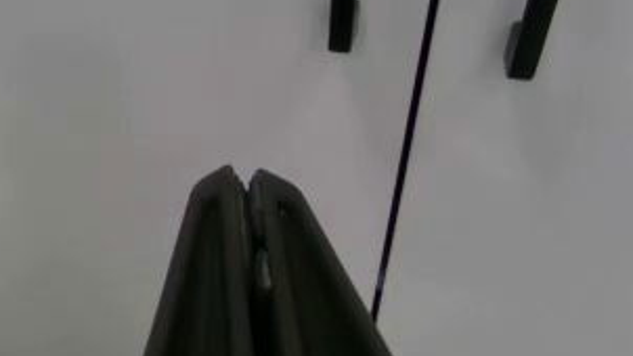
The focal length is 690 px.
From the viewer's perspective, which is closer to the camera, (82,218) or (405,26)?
(405,26)

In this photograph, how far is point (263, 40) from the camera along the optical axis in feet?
1.157

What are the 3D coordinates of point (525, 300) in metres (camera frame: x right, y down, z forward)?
(0.120, 0.074, 0.426)

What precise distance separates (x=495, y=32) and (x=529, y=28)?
24 millimetres

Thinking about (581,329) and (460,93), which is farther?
(581,329)

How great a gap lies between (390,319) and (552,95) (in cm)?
17.7

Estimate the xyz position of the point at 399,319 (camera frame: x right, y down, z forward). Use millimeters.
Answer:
(51, 92, 450)

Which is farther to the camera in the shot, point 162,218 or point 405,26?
point 162,218

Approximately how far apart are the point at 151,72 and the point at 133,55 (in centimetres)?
1.4

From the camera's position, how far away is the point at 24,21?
36.4 centimetres

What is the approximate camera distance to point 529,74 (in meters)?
0.326

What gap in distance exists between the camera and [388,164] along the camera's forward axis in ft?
1.266

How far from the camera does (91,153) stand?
1.351 feet

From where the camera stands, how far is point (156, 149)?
0.402 m

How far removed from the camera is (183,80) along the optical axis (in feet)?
1.222

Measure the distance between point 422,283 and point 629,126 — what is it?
143mm

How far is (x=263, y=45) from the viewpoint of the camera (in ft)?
1.162

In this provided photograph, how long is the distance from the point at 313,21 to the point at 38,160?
20.3 centimetres

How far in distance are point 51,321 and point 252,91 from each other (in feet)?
0.914

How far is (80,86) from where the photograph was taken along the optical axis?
38.4 cm

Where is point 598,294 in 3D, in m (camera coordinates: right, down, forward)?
(0.156, 0.067, 0.417)
